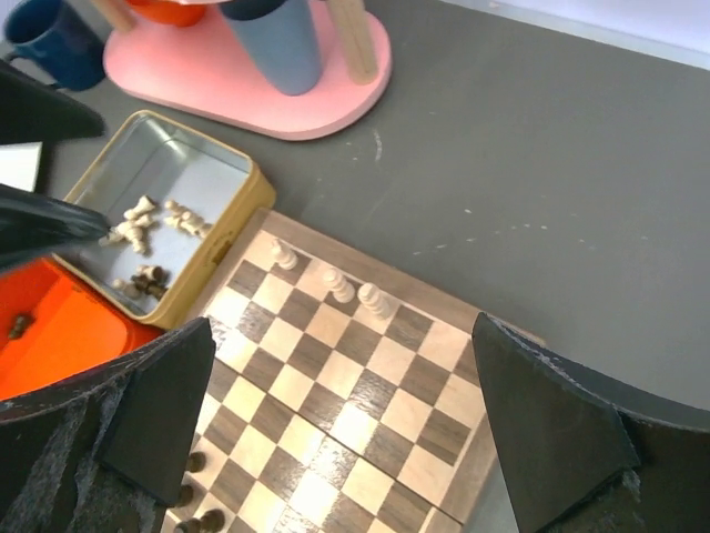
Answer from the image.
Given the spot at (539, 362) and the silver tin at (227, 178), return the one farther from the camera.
silver tin at (227, 178)
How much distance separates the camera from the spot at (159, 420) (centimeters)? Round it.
11
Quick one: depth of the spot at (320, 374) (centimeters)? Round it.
36
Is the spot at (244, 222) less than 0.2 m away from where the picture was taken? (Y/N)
N
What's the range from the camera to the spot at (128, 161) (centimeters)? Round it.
49
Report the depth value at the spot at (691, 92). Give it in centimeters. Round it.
39
